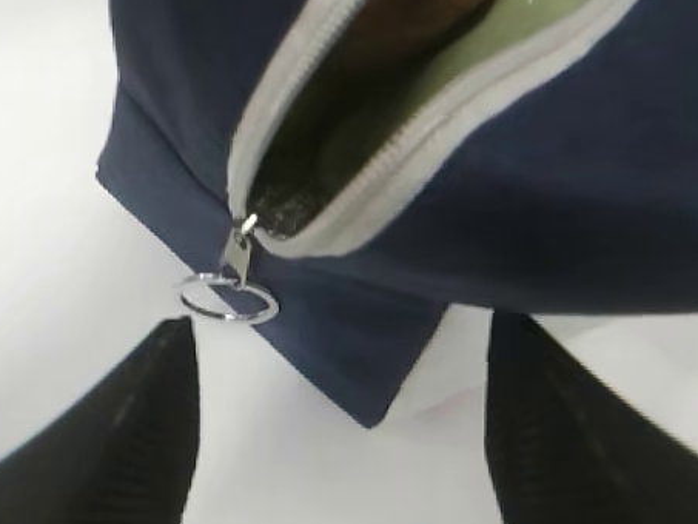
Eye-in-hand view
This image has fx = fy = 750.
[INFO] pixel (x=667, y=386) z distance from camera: 30.1cm.
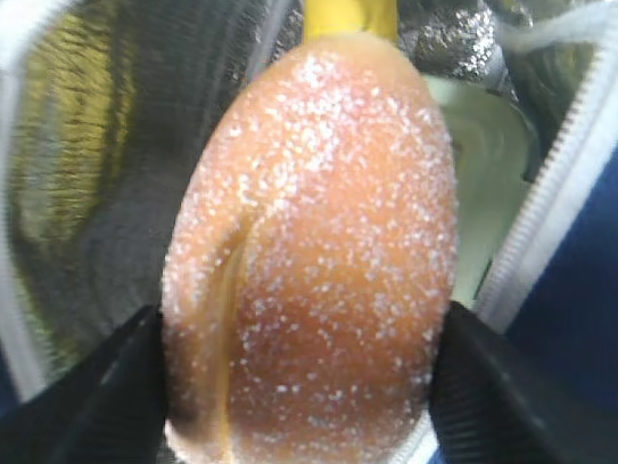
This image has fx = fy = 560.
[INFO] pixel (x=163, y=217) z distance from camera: 29.6cm.
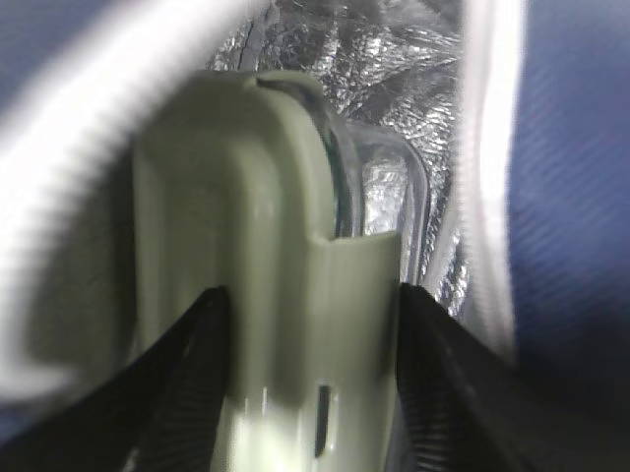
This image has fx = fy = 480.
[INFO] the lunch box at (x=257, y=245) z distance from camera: 10.1cm.
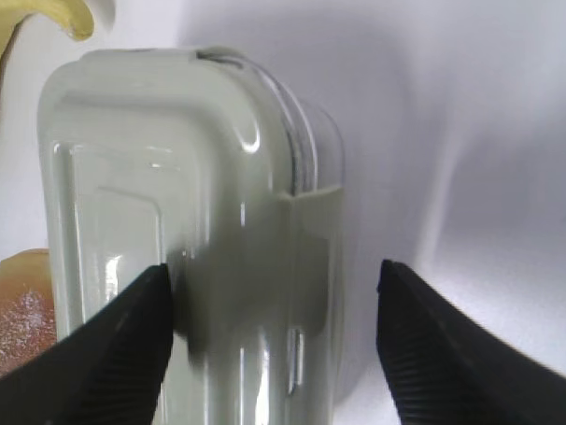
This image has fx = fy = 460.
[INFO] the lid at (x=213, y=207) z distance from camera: 10.5cm.
